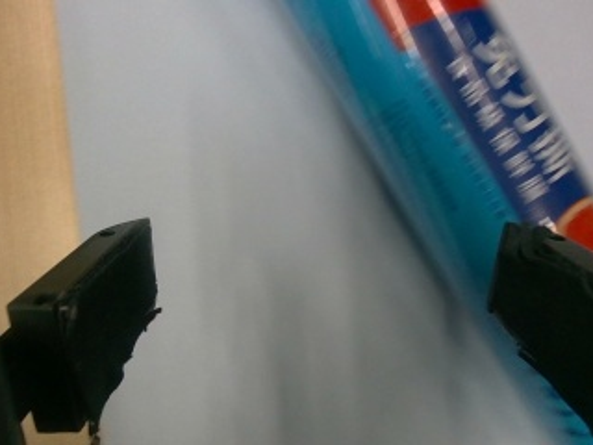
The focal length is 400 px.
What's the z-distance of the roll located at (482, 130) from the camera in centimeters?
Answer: 12.8 centimeters
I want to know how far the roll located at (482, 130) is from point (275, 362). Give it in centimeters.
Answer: 12.7 centimeters
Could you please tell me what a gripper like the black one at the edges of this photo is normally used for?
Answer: It is normally used for grasping and holding objects so they can be moved.
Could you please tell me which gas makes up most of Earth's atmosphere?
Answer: Nitrogen.
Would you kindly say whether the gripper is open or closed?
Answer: The gripper is open, with a wide gap between its two black fingers.
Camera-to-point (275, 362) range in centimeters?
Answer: 18.2 centimeters
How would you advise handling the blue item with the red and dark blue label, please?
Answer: Grip it gently across its narrow side.
